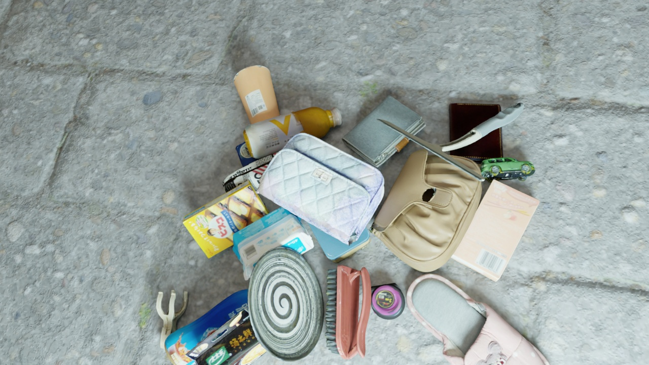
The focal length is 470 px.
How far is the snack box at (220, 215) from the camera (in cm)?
85.6
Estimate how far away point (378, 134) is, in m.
0.871
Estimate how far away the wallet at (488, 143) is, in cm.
86.5
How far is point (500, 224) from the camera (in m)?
0.776
